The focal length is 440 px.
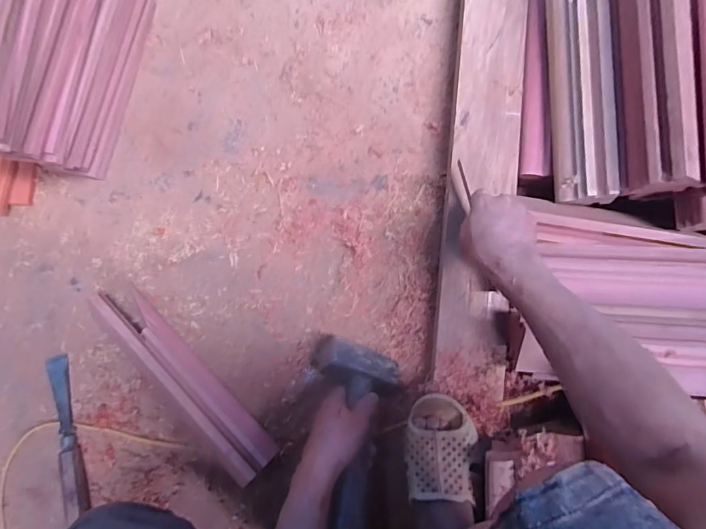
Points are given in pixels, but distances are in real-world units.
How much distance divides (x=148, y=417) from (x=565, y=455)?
622 mm

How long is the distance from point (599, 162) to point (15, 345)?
96.3cm

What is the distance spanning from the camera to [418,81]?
2.454ft

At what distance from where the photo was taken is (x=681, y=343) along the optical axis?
51.8 centimetres

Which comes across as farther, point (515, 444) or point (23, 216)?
point (23, 216)

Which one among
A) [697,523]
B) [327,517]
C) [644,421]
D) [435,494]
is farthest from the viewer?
[435,494]

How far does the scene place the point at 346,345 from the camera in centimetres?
63.1

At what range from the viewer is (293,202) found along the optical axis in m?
0.74

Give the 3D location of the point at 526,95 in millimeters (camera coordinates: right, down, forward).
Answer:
(263, -256, 663)

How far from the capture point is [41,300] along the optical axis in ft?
2.49

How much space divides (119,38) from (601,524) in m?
0.89

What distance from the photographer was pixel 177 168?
76.2 cm

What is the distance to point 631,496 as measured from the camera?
24.9 centimetres

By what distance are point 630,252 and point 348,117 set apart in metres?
0.47

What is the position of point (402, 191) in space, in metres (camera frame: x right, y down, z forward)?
(0.082, -0.122, 0.725)

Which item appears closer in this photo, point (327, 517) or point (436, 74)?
point (327, 517)

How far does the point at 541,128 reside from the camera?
644mm

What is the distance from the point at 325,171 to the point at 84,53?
1.345 feet

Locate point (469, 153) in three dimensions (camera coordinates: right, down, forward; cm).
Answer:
(17.6, -16.8, 66.4)

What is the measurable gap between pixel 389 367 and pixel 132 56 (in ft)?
2.29

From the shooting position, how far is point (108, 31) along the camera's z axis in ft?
2.30

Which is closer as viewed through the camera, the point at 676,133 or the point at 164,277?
the point at 676,133

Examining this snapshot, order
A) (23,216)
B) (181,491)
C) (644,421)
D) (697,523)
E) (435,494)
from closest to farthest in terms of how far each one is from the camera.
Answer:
(697,523) → (644,421) → (435,494) → (181,491) → (23,216)
